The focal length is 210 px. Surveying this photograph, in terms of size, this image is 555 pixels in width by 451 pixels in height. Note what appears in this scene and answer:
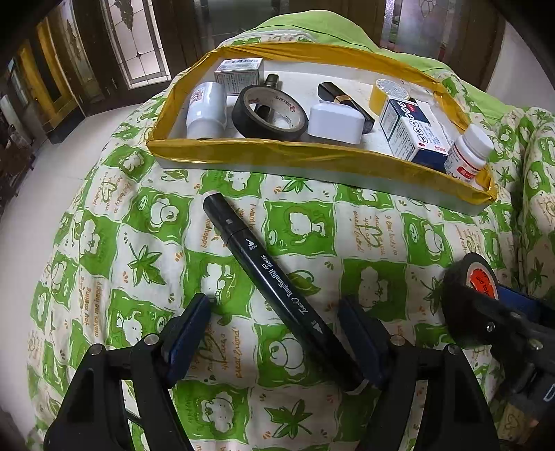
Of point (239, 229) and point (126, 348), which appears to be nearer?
point (126, 348)

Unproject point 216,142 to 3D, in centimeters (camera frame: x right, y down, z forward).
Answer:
(-3.7, -6.1, 12.1)

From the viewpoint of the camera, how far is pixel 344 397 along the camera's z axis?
0.293 feet

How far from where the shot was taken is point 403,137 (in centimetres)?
13.5

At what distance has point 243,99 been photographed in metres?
0.126

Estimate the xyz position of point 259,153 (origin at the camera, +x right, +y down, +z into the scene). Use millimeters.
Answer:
(-9, -54, 127)

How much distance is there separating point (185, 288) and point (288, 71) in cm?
27.3

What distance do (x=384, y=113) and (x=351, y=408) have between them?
236mm

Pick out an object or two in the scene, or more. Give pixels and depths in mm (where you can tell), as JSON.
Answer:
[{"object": "tray", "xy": [312, 156], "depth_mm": 122}, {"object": "white block", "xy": [335, 121], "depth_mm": 126}, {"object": "marker", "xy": [278, 291], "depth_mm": 104}, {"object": "blue-and-white box", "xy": [413, 134], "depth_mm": 123}, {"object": "pill bottle", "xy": [468, 156]}]

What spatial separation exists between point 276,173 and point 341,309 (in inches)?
3.91

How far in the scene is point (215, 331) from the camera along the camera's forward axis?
4.11 inches

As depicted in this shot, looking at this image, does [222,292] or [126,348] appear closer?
[126,348]

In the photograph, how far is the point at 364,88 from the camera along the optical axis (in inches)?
7.81

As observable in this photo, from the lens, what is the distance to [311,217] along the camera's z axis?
0.443ft

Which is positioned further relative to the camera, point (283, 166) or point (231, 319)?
point (283, 166)

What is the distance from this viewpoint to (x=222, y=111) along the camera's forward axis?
0.143m

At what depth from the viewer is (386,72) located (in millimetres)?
178

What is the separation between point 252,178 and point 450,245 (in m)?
0.157
